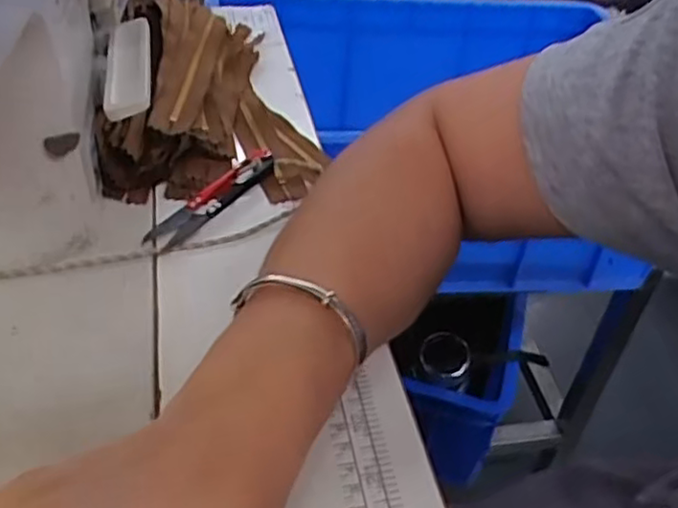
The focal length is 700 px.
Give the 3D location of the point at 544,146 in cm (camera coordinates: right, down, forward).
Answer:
(9.5, -5.0, 32.2)

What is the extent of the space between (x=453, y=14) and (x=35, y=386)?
28.03 inches

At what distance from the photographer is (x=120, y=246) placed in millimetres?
382

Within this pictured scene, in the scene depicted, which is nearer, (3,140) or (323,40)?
(3,140)

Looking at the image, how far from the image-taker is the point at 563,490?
505 mm

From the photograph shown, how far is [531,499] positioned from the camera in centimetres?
50.1

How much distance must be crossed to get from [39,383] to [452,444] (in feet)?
2.044

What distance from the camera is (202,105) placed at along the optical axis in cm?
47.3

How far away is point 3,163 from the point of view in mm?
320

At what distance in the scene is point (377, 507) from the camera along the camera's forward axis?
0.281m

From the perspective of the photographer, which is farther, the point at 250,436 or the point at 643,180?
the point at 643,180

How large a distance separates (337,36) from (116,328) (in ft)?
2.067

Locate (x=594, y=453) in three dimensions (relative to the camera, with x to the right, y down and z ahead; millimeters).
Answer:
(393, 308, 1072)

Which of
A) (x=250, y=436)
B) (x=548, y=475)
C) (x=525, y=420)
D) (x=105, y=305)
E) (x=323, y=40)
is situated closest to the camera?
(x=250, y=436)

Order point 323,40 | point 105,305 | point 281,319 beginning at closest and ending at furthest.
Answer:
point 281,319 → point 105,305 → point 323,40

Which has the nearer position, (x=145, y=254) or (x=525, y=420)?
(x=145, y=254)

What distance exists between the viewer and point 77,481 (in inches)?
8.63

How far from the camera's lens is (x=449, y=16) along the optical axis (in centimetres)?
86.5

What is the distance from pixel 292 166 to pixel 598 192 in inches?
7.89

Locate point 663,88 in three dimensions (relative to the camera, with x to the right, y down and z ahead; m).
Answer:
(0.131, -0.067, 0.279)

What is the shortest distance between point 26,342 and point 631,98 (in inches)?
11.54

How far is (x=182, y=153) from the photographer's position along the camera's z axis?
429 mm

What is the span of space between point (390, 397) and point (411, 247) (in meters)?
0.073
